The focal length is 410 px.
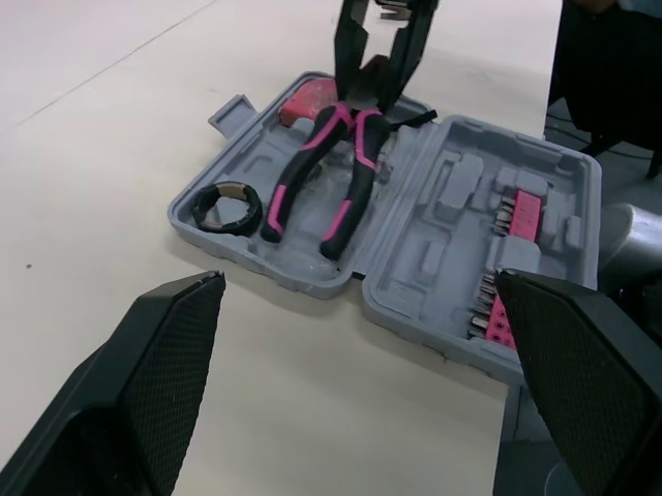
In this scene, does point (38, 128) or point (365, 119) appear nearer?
point (365, 119)

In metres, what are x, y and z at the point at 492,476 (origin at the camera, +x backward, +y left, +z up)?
(-0.178, -0.074, -0.101)

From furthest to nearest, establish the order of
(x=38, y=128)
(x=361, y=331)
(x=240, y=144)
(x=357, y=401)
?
(x=38, y=128)
(x=240, y=144)
(x=361, y=331)
(x=357, y=401)

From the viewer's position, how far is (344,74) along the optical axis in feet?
0.865

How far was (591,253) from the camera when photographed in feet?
0.785

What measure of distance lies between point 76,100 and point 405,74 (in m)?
0.283

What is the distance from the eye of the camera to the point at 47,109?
1.113 feet

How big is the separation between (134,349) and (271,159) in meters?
0.242

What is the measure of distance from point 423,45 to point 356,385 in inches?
8.02

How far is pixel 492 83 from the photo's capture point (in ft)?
1.313

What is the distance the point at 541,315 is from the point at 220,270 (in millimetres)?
193

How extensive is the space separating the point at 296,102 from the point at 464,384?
23.6 cm

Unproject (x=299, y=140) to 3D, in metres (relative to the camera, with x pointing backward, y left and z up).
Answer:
(-0.305, 0.021, 0.082)

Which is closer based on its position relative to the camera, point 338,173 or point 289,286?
point 289,286

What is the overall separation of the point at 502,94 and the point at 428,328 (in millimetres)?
291

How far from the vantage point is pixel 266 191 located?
0.884 feet

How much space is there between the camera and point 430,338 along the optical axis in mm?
200

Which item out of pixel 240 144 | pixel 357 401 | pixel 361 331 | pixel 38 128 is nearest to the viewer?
pixel 357 401

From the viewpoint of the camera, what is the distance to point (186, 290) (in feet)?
0.259

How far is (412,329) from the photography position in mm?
202

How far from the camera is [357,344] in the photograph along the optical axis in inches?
8.54

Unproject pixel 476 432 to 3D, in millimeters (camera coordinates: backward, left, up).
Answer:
(-190, -71, -87)
